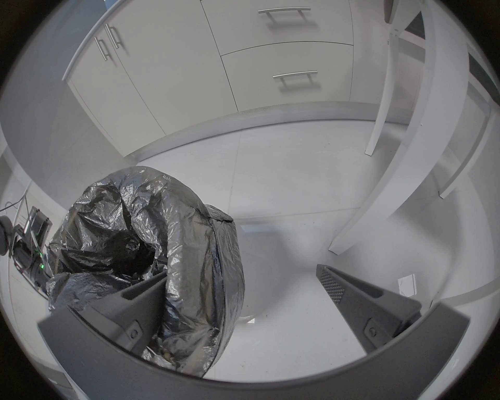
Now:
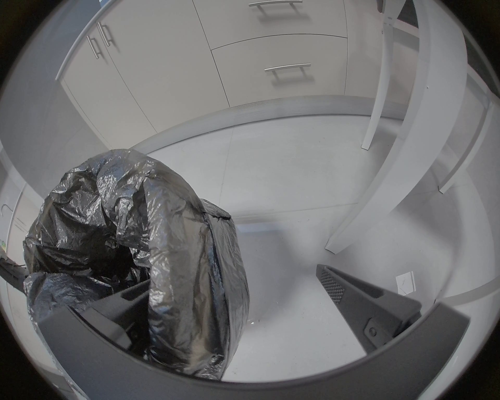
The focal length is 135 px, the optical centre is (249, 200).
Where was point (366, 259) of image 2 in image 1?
[366, 261]
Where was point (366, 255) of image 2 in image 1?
[366, 256]
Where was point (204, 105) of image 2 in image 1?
[213, 109]
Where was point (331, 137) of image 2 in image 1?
[336, 142]
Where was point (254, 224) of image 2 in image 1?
[261, 226]
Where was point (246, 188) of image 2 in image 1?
[254, 191]
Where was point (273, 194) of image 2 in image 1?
[280, 197]
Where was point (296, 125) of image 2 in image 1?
[302, 130]
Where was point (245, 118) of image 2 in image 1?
[253, 122]
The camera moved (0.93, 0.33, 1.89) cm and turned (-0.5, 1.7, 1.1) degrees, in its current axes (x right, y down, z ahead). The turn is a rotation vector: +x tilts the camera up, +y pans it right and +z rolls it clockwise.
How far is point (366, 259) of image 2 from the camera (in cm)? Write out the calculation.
Match in image 1: (366, 261)
Lens distortion: too large to triangulate
Depth by eye ≈ 20.0 cm
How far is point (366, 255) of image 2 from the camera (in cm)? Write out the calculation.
Match in image 1: (366, 256)
Lens distortion: too large to triangulate
Depth by eye ≈ 20.4 cm
